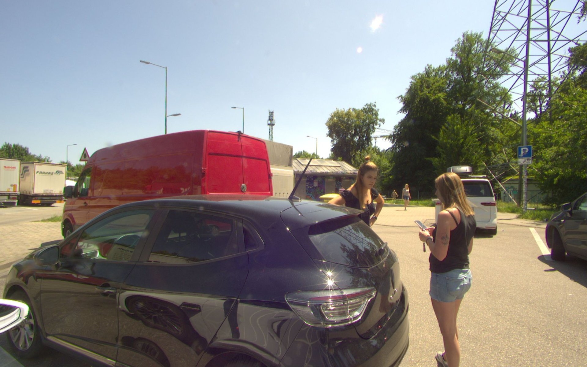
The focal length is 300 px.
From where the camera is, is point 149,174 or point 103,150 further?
point 103,150

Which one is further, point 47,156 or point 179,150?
point 47,156

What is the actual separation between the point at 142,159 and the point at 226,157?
6.44 feet

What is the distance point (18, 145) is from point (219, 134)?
8694 centimetres

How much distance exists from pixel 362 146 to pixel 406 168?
1262 cm

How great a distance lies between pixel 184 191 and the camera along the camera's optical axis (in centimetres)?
508

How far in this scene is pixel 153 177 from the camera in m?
5.66

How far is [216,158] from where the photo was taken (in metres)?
5.12

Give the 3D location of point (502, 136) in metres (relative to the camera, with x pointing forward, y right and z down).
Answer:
(55.04, 38.19, -9.23)

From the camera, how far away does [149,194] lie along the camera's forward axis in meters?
5.69

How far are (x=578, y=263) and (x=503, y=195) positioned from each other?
38.8 meters

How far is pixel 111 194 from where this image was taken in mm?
6660

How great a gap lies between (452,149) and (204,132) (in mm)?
32656

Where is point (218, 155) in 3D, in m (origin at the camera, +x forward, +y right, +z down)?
(5.15, -1.30, -0.55)

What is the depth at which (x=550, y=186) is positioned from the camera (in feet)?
87.7

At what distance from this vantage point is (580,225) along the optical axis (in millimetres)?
5506

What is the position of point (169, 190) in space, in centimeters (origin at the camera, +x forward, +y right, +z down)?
(536, -222, 1)

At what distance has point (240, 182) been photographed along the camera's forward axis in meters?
5.48

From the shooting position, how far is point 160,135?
5672 mm

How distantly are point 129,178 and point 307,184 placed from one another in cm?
2373

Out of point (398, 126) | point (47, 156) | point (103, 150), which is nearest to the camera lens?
point (103, 150)

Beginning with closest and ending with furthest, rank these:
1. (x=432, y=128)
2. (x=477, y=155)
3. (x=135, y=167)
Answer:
(x=135, y=167)
(x=477, y=155)
(x=432, y=128)

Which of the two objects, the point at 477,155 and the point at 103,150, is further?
the point at 477,155
